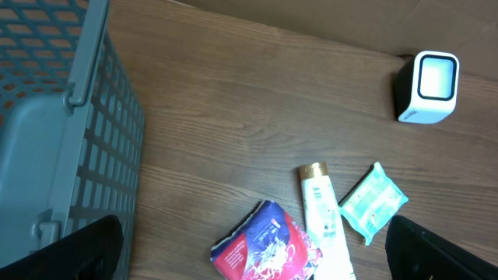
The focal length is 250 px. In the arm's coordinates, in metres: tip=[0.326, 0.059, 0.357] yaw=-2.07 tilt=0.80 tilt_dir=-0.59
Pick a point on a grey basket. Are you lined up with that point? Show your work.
Grey basket: at (71, 113)
Where the gripper would land if it went straight down: (230, 229)
Error right in the picture ≈ -0.134 m
Error up in the picture ≈ 0.085 m
Picture right, in the arm's axes = (cos(yaw), sin(yaw)) = (cos(-2.07), sin(-2.07)) = (-0.479, -0.878)
Picture up, in the arm's axes = (-sin(yaw), cos(yaw)) = (0.878, -0.479)
Move = error right * picture right + error up * picture up = -0.134 * (-0.479, -0.878) + 0.085 * (0.878, -0.479) = (0.139, 0.077) m
Goal = tip + move = (0.326, 0.059) + (0.139, 0.077) = (0.465, 0.136) m
Distance to move = sqrt(0.139^2 + 0.077^2) = 0.159 m
Lined up (within 0.02 m)? 0.159 >= 0.02, so no
